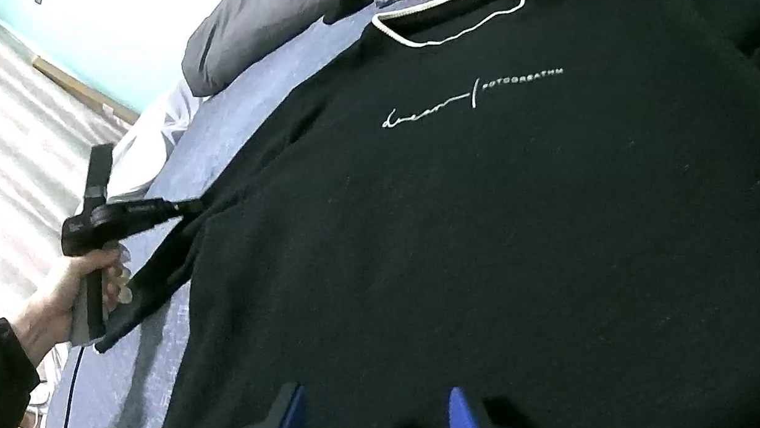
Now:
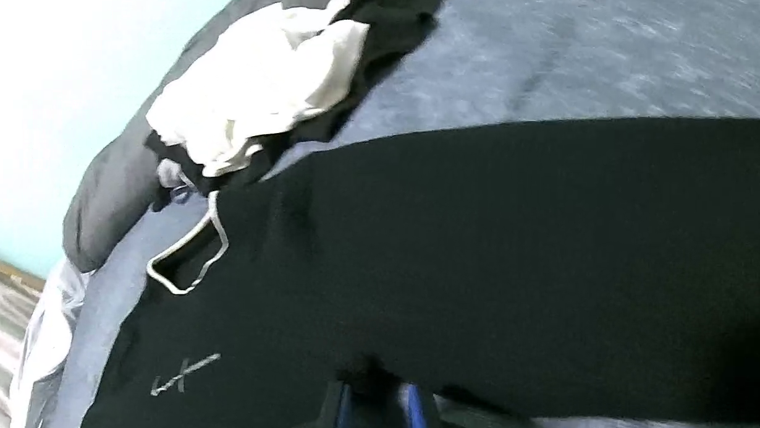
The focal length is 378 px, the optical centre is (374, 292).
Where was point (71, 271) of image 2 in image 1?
[181, 96]
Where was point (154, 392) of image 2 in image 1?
[389, 124]
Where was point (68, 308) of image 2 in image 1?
[168, 131]
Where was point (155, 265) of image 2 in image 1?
[386, 21]
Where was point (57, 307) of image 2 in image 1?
[156, 128]
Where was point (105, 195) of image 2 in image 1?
[255, 10]
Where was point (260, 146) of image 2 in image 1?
out of view
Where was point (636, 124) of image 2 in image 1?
out of view
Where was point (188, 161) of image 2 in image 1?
out of view
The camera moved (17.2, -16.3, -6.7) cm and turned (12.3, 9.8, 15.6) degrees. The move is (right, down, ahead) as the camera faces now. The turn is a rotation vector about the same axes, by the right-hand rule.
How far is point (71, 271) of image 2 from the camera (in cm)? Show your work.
Same point in image 1: (181, 96)
Lens distortion: too large to triangulate
Depth by eye ≈ 118.4 cm
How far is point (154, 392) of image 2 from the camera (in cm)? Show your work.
Same point in image 1: (389, 124)
Lens distortion: too large to triangulate
Depth by eye ≈ 33.4 cm
